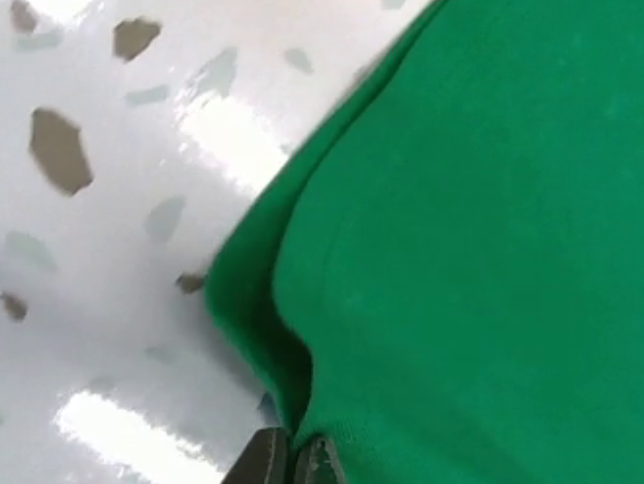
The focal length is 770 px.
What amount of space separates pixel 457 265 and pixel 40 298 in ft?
0.384

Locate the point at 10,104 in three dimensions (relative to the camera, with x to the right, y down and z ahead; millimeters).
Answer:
(-74, -32, 185)

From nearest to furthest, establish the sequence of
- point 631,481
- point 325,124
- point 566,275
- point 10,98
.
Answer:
point 10,98, point 325,124, point 566,275, point 631,481

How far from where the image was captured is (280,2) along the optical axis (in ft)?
0.664

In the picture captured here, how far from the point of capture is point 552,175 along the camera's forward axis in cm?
23.5

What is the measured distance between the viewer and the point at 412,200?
0.221 meters

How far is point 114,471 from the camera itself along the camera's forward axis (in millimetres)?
205

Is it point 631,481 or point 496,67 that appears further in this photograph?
point 631,481

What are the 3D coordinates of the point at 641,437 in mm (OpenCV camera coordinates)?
(113, 69, 261)

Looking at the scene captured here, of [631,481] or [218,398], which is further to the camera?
[631,481]

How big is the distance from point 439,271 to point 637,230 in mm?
73

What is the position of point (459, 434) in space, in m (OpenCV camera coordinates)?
(0.043, 0.061, 0.237)

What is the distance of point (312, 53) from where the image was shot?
0.207m

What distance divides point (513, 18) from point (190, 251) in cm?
11.4

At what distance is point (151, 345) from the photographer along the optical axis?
203mm

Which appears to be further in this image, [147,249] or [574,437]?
[574,437]

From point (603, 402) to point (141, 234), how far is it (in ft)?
0.533

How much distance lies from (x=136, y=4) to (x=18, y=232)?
0.062 metres

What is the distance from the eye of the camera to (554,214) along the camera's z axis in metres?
0.237

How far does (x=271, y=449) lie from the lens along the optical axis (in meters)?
0.127

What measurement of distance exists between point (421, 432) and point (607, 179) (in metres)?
0.099

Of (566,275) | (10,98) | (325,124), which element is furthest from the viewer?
(566,275)

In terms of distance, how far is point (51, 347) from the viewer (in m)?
0.195
